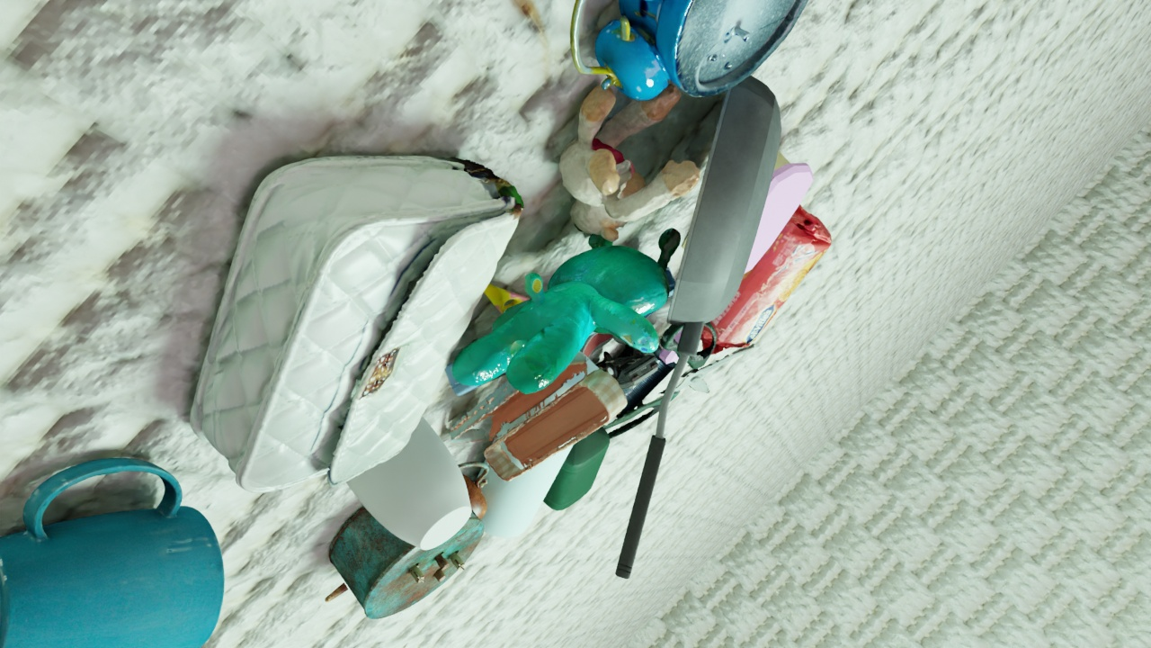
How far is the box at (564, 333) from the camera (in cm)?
63.4
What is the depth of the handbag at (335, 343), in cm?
44.3
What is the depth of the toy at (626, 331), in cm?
74.1
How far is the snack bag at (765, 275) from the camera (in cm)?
82.9
